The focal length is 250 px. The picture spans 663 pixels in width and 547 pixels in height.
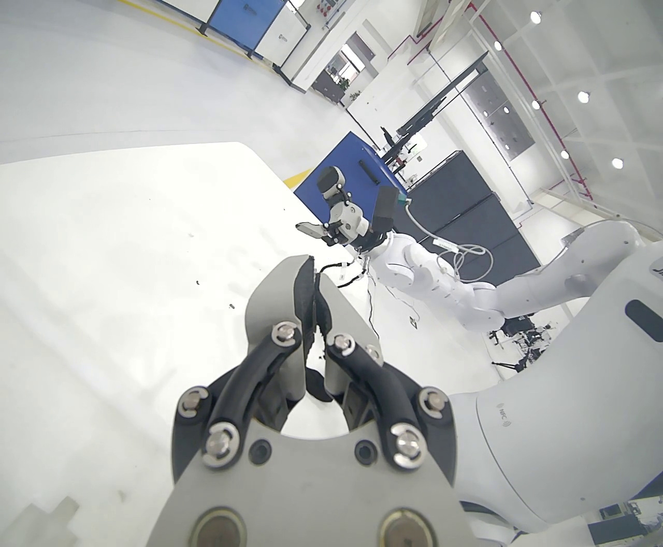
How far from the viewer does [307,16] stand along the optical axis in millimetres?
4412

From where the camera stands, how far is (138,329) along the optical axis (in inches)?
10.38

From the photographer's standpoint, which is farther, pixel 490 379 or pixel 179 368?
pixel 490 379

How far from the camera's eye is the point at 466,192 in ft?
11.74

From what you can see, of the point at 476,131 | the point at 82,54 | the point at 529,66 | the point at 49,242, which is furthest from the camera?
the point at 476,131

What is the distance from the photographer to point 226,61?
129.09 inches

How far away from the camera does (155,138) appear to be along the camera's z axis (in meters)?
1.42

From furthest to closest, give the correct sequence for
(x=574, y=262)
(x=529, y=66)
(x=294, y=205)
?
(x=529, y=66) → (x=294, y=205) → (x=574, y=262)

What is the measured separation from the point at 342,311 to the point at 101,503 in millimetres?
238

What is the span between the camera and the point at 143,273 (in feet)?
0.99

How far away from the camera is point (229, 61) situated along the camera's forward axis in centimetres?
334.6

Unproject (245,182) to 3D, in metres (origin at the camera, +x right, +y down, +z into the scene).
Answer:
(-0.180, -0.238, 0.618)

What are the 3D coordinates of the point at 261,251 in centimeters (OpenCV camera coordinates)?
(-11.3, -5.2, 50.9)

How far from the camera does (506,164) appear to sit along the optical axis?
19.006ft

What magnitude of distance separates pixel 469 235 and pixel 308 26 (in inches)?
193.53

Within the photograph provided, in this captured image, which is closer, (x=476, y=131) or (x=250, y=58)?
(x=250, y=58)

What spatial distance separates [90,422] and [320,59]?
21.824 ft

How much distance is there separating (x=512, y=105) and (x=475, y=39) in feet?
5.48

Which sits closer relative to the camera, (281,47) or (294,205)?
(294,205)

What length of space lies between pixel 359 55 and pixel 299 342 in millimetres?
7949

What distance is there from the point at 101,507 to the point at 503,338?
22.204 ft

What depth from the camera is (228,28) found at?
11.554 feet

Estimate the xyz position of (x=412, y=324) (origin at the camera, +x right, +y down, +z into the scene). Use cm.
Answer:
(101.8, 50.3, 263.4)
